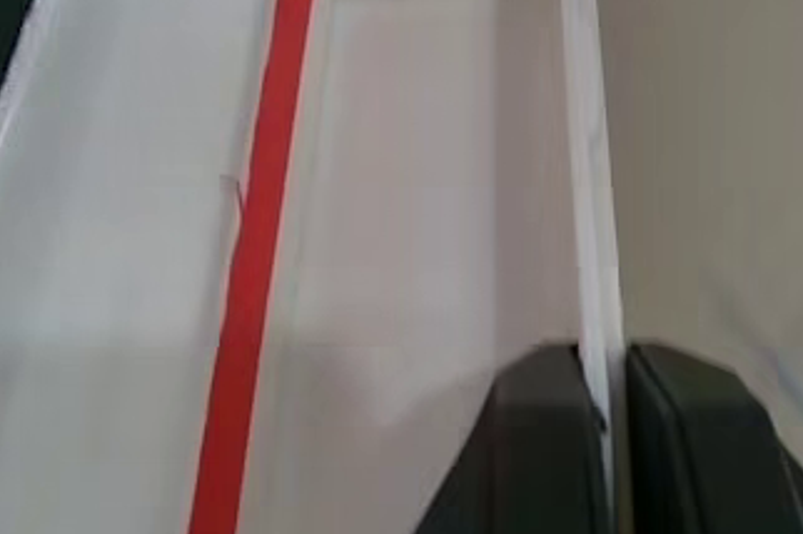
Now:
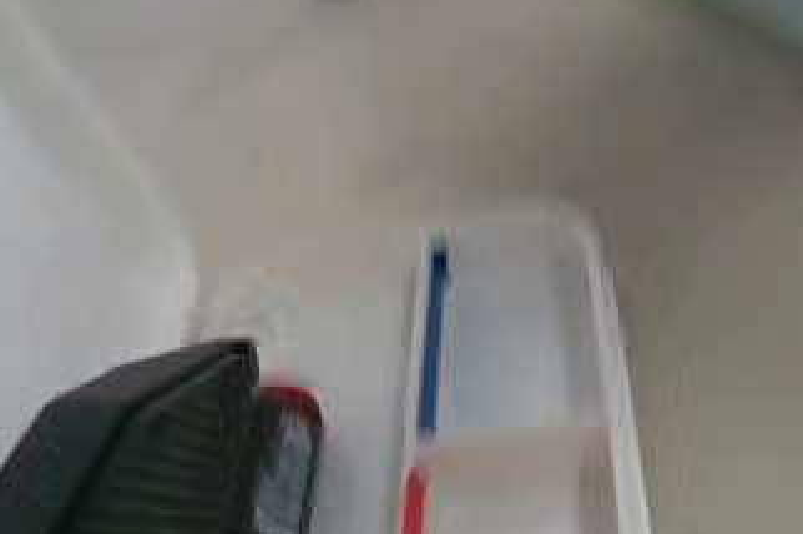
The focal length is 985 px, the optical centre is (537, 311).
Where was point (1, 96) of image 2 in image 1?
out of view
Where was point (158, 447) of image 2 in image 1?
on the gripper
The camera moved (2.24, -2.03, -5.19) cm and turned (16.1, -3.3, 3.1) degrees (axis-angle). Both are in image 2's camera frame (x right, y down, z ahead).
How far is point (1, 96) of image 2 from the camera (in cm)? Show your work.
In image 1: out of view, so can't triangulate
Estimated depth ≈ 15.1 cm
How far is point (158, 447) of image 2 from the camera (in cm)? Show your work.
In image 1: it moves with the camera, so can't triangulate
Estimated depth ≈ 7.5 cm
